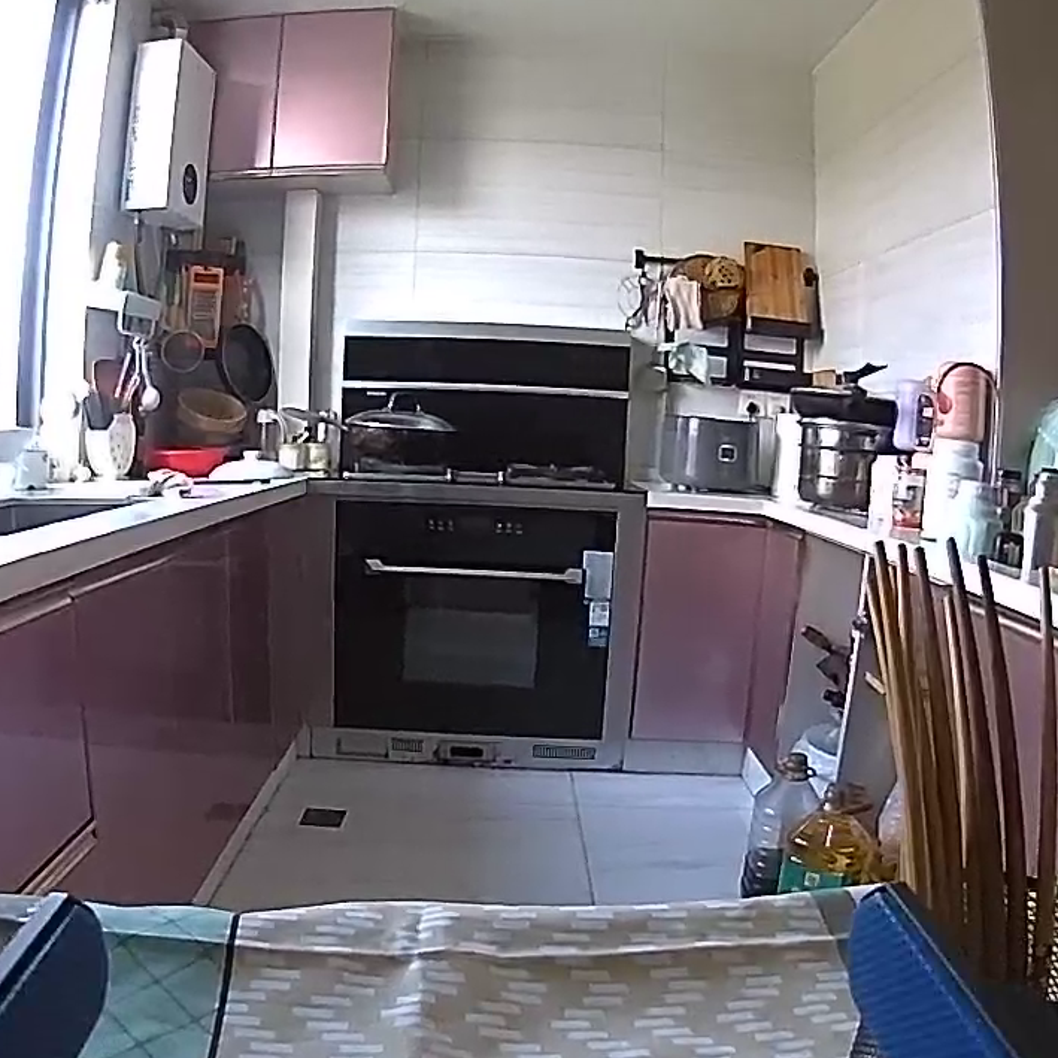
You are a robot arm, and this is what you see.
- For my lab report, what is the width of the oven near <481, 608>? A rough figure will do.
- Something like 80 cm.
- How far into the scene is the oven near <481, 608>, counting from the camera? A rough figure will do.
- Roughly 248 cm from the viewpoint.
